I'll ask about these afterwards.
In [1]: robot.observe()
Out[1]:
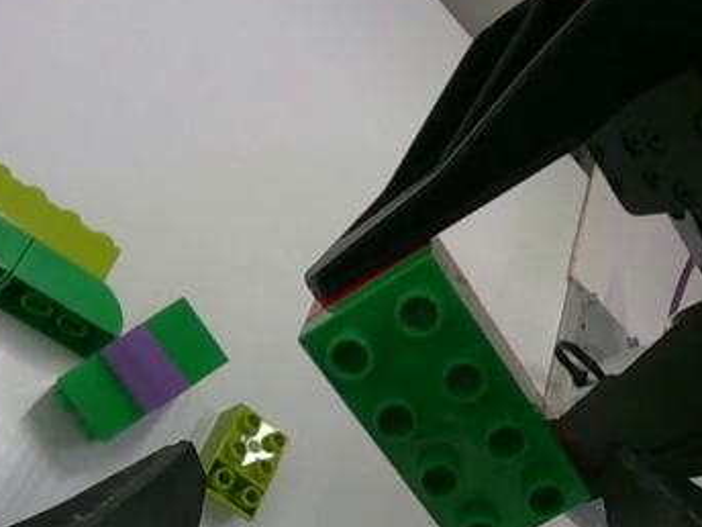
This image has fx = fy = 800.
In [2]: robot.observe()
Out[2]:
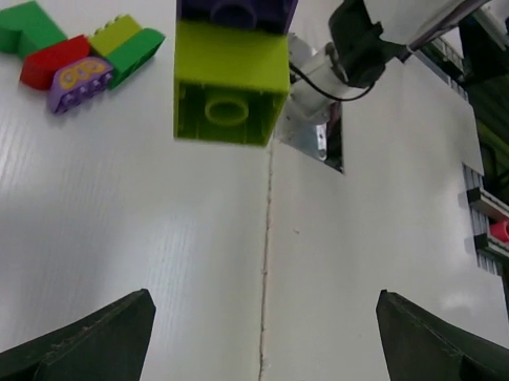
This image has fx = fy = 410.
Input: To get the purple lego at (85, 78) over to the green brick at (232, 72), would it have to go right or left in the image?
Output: right
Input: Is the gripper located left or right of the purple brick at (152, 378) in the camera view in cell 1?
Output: right
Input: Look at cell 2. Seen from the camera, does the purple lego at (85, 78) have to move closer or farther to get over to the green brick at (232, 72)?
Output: closer
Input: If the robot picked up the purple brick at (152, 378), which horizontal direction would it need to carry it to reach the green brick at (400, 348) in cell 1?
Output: right
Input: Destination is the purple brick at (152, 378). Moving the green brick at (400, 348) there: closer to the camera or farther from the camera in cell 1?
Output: farther
